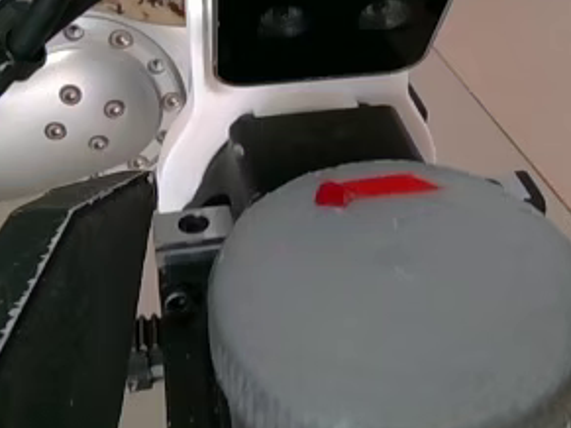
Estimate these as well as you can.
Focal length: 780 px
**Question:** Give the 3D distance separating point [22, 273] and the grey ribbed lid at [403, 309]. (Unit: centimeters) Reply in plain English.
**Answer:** The distance separating point [22, 273] and the grey ribbed lid at [403, 309] is roughly 4.0 centimetres.

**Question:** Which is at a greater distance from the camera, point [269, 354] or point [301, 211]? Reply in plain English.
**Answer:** Out of point [269, 354] and point [301, 211], the one further from the camera is point [301, 211].

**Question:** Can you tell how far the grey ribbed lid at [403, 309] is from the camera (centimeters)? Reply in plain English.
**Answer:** The z-distance from the camera to the grey ribbed lid at [403, 309] is 8.7 centimetres.

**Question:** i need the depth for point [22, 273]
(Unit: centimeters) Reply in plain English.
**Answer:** From the look of it, point [22, 273] is 7.0 centimetres from the camera.

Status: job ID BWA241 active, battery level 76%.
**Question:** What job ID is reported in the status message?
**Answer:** The reported job ID is BWA241.

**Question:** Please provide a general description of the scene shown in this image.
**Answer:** A large round grey object with a ribbed edge and a red mark on its top fills much of the foreground, beside black mechanical parts. Behind it is a white component with a dark glossy panel, and a silver surface studded with screws or rivets appears at the upper left. A pale, tan-coloured surface with a thin dark line is visible on the right.

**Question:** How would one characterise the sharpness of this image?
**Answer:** Somewhat soft and low in detail.

